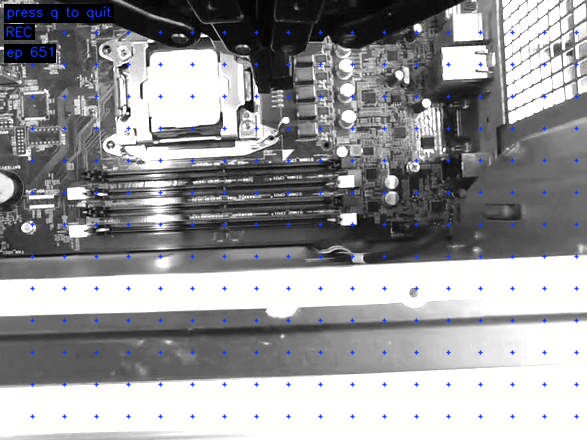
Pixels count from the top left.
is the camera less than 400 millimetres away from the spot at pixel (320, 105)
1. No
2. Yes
2.
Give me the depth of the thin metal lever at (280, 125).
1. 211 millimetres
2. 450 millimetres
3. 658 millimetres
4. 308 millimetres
1.
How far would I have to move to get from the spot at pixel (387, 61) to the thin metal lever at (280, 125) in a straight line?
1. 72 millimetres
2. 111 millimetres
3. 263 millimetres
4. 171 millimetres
1.
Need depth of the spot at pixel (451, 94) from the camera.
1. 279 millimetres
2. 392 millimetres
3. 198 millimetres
3.
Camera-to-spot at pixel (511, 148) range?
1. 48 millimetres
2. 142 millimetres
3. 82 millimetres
2.
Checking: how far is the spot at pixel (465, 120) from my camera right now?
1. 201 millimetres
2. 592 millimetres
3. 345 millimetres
1.
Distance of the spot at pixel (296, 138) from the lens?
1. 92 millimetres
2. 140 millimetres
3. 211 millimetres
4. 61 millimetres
3.
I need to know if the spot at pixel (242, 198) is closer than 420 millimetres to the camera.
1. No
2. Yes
2.
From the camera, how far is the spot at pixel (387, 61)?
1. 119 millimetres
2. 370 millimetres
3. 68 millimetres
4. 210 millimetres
4.
